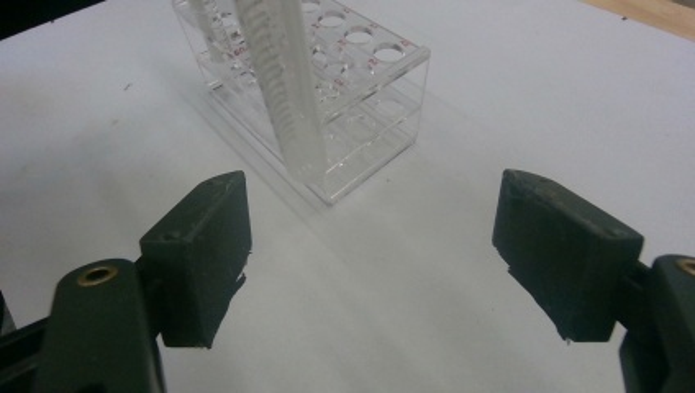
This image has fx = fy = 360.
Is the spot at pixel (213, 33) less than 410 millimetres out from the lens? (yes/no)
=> yes
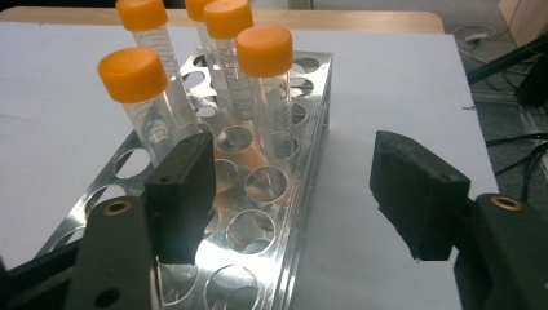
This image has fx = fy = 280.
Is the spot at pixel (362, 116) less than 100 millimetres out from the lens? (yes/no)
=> no
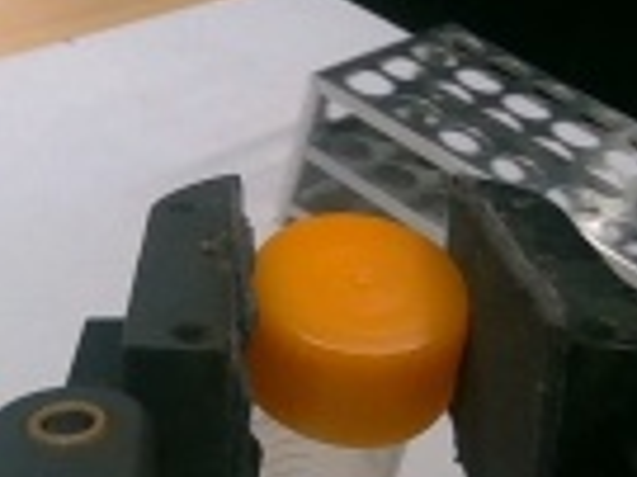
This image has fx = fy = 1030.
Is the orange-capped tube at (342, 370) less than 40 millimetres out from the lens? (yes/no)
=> no
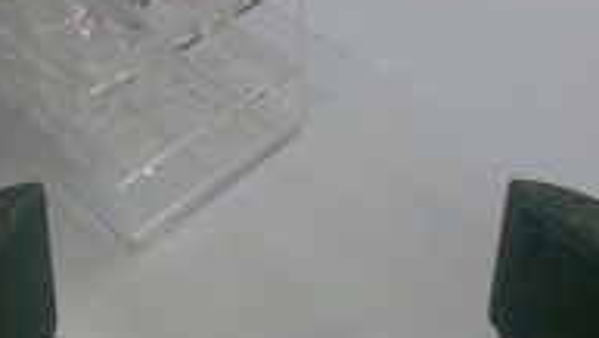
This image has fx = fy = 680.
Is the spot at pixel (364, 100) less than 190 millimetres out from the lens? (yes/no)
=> no
